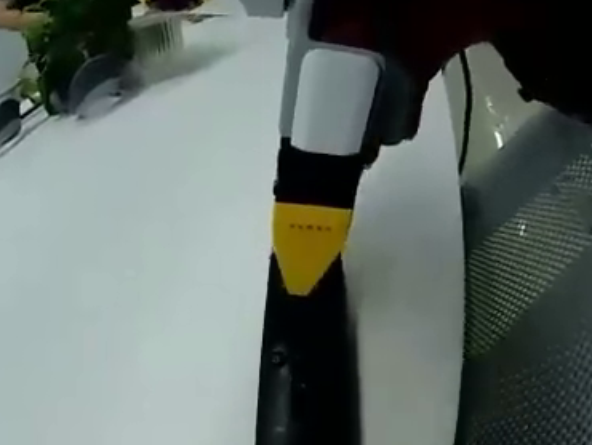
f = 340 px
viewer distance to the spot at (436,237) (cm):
19.8
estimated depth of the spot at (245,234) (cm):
20.4
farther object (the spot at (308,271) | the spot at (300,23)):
spot at (308,271)
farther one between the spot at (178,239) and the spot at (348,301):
spot at (178,239)
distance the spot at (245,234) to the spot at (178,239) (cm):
4.3
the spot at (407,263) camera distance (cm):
18.3
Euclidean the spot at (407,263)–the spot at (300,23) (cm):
14.1
